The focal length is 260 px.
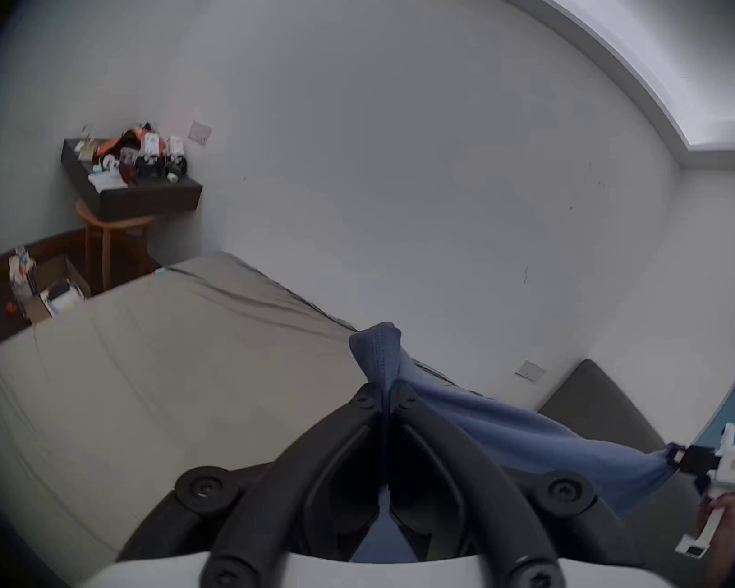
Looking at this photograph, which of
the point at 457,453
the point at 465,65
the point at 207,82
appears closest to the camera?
the point at 457,453

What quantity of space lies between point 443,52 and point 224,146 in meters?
1.119

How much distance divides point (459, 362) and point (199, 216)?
5.143 ft

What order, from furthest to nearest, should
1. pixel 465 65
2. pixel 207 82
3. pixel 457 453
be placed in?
pixel 207 82 → pixel 465 65 → pixel 457 453

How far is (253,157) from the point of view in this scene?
3.348ft

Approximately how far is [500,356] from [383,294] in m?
0.666

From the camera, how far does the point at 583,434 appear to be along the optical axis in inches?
31.37

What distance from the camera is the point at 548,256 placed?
945 millimetres

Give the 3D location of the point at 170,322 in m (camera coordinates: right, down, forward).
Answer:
(-0.637, 0.103, 0.672)

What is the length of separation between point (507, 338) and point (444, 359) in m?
0.329

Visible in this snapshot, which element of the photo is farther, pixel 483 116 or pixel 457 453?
pixel 483 116

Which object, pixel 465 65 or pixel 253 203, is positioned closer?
pixel 465 65

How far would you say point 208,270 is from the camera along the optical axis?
99.2 centimetres

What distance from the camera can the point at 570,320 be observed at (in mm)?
1018

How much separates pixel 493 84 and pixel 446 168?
456 millimetres

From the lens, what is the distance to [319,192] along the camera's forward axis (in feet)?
3.384

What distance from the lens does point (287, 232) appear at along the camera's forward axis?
1.119m

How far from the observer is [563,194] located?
2.755 ft

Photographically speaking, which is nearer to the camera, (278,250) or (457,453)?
(457,453)

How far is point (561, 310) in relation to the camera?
39.79 inches

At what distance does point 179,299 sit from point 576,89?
189.2cm

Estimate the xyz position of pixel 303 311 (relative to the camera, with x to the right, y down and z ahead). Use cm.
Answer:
(-28.9, 8.2, 113.3)

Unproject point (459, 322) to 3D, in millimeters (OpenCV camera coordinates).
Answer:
(418, 133, 1121)
